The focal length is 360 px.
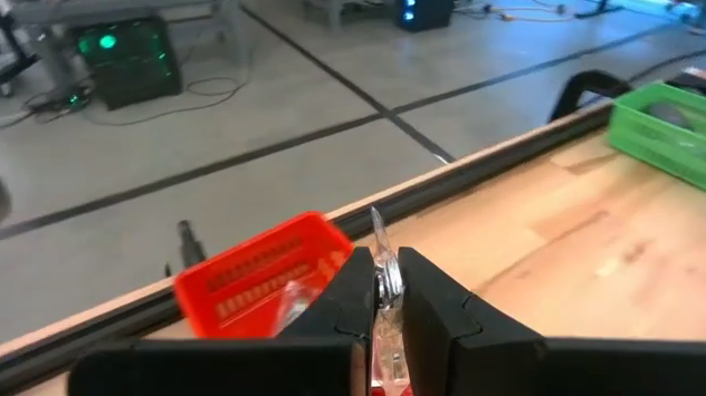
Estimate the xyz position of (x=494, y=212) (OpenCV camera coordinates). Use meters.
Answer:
(0.144, 0.015, 0.366)

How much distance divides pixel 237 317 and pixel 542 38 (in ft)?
12.824

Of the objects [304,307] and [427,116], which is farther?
[427,116]

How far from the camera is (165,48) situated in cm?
239.1

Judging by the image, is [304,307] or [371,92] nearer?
[304,307]

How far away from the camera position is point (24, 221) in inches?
62.49

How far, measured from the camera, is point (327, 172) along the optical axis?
5.992 feet

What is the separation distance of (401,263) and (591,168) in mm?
427

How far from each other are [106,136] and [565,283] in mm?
2473

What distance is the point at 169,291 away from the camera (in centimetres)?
27.7

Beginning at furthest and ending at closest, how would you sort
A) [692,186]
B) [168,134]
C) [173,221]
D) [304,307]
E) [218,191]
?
[168,134] > [218,191] > [173,221] > [692,186] > [304,307]

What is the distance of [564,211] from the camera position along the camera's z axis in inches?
14.42

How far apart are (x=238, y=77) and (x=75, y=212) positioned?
4.927ft

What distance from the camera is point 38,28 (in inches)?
86.70

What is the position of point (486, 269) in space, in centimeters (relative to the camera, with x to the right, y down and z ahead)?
(11.6, 6.2, 31.2)

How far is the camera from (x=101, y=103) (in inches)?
95.44

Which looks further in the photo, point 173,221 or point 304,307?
point 173,221

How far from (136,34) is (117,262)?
1.600 metres

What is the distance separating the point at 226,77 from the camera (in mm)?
2707

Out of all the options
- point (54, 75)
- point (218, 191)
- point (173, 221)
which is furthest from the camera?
point (54, 75)

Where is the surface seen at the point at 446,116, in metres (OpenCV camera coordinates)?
(0.586, -0.512, 2.265)

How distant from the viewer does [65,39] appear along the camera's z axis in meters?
2.254

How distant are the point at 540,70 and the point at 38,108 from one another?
3.549 m
